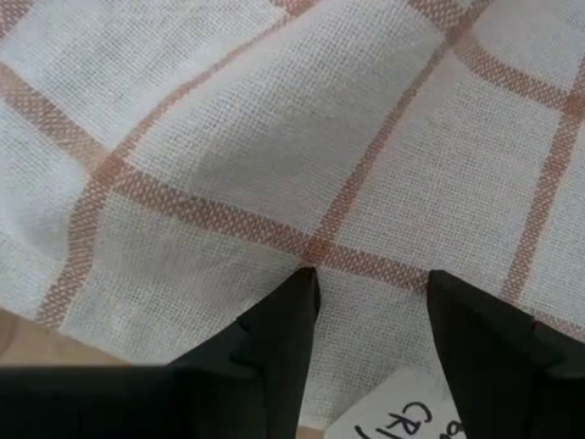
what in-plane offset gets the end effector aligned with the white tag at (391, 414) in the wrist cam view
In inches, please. right: 0.2, down: 1.3
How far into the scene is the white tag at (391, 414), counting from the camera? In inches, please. 4.4
